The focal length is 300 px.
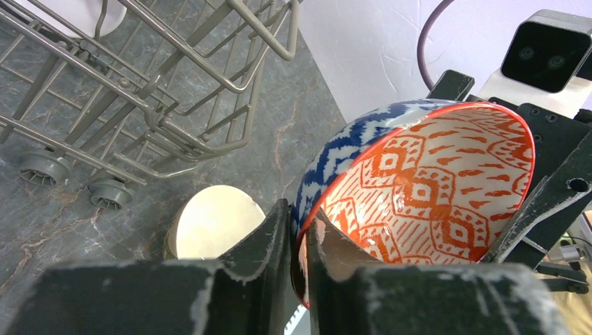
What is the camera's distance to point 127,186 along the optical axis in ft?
0.897

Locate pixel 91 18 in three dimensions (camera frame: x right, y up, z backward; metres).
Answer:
(-0.181, 0.130, -0.259)

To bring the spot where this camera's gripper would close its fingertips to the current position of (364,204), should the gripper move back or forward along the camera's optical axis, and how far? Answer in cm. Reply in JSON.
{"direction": "forward", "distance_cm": 2.2}

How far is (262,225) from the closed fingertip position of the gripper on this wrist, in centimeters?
4.3

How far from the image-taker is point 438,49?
66.4 cm

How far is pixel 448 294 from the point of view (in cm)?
3.1

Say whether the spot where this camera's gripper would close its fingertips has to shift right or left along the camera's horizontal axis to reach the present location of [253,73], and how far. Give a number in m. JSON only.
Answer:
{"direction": "left", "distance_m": 0.026}

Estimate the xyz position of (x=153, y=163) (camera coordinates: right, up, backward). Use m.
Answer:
(-0.162, 0.005, -0.329)

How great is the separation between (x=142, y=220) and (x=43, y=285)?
29.9 cm

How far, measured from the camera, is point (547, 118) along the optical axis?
0.630 feet

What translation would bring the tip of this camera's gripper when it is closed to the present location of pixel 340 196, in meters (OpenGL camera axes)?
(0.023, 0.004, -0.008)

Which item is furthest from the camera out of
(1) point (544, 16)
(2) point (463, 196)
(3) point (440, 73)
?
(3) point (440, 73)

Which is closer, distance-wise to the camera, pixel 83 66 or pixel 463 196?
pixel 83 66

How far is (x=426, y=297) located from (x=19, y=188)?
1.017ft

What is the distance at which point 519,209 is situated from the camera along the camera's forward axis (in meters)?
0.153

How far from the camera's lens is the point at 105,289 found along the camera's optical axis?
0.105 feet

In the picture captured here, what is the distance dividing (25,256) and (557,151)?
0.375m

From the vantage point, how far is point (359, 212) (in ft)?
0.558

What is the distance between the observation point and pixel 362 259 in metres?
0.079

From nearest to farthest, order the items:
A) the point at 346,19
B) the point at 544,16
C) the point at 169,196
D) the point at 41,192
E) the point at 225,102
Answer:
the point at 544,16
the point at 41,192
the point at 169,196
the point at 225,102
the point at 346,19

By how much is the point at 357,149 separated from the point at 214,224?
0.247 meters

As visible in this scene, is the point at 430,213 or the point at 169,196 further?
the point at 169,196

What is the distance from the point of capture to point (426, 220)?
0.177 m

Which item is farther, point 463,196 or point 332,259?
point 463,196

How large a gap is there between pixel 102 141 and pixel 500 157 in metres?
0.329

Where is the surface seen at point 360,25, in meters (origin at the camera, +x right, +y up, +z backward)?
(0.143, 0.343, -0.720)

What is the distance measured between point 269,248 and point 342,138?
2.01 inches
